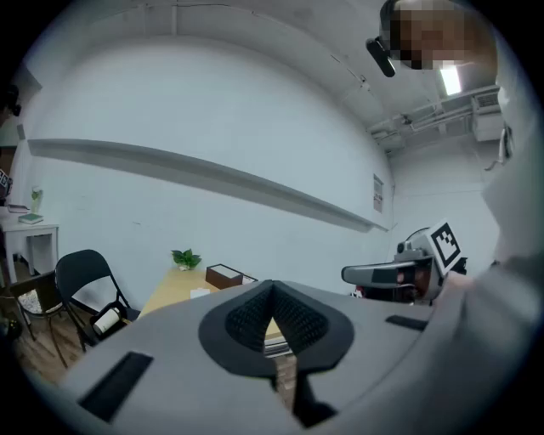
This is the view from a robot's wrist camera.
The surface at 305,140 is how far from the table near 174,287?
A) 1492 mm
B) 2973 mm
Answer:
A
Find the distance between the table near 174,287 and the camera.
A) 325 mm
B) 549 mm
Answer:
B
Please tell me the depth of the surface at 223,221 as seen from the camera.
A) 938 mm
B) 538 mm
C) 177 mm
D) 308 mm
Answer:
A
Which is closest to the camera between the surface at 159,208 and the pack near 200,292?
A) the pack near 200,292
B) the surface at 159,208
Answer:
A
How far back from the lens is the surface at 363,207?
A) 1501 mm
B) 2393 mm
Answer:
A
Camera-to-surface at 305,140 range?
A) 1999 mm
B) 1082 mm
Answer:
B
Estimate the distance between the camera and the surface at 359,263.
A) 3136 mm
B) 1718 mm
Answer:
B
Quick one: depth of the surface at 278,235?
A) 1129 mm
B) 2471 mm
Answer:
A
